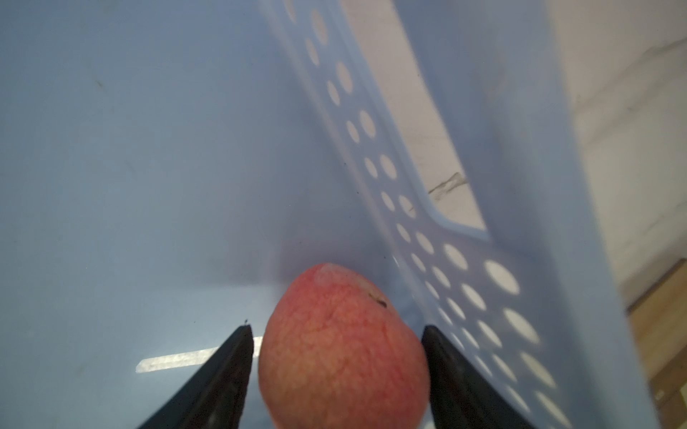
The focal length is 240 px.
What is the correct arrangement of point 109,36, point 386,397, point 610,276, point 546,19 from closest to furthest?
point 386,397 → point 109,36 → point 546,19 → point 610,276

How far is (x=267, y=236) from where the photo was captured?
4.26 inches

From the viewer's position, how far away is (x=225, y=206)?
0.339 feet

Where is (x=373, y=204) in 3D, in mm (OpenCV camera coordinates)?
(18, -1, 114)

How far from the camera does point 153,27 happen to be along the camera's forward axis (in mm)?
89

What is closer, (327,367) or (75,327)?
(327,367)

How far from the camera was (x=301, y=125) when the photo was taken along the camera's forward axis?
0.336ft

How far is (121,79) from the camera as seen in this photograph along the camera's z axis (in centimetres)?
9.0

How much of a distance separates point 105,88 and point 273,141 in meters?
0.063

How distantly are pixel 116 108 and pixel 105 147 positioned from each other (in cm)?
1.5

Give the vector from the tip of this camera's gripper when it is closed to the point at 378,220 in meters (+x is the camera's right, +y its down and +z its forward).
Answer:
(0.020, -0.044, 0.020)

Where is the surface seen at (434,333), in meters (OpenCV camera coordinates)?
(0.036, 0.043, 0.087)

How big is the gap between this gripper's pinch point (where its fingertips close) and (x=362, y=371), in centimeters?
3.1

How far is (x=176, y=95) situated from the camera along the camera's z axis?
93mm

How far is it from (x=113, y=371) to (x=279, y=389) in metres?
0.093

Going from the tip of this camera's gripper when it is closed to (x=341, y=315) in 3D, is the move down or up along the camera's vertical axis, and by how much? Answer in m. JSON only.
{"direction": "up", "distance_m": 0.020}

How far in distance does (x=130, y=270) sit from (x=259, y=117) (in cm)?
8.1

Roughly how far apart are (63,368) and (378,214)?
150 millimetres

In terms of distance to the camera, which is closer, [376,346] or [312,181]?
[376,346]

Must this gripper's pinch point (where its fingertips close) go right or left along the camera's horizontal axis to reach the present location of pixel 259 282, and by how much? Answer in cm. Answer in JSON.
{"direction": "left", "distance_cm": 3.6}

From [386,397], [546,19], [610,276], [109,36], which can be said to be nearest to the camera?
[386,397]

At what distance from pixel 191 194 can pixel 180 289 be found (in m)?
0.040

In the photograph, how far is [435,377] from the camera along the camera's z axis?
3.34 inches

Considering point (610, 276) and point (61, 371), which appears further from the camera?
point (610, 276)

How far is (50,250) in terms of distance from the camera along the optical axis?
9.5 centimetres

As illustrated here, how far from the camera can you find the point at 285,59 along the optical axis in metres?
0.097

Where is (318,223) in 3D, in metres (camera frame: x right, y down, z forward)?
(-0.008, 0.008, 0.111)
